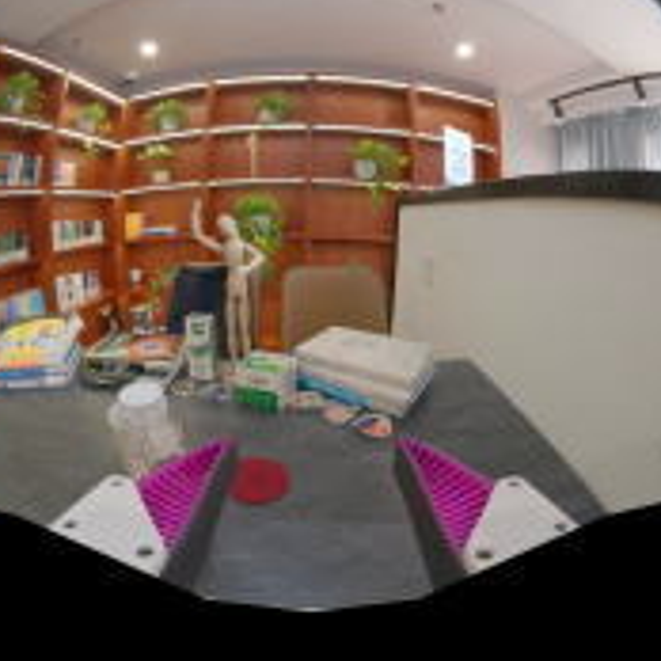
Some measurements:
<question>Point to the grey table, then give the depth in meters.</question>
<answer>(313, 533), 0.324 m</answer>
<question>Would the point at (461, 222) be more than 1 m from the camera in this shot?</question>
<answer>no</answer>
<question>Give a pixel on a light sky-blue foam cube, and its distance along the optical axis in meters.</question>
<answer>I don't see any light sky-blue foam cube in this image.</answer>
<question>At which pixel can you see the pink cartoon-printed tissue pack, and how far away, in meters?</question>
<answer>I don't see any pink cartoon-printed tissue pack in this image.</answer>
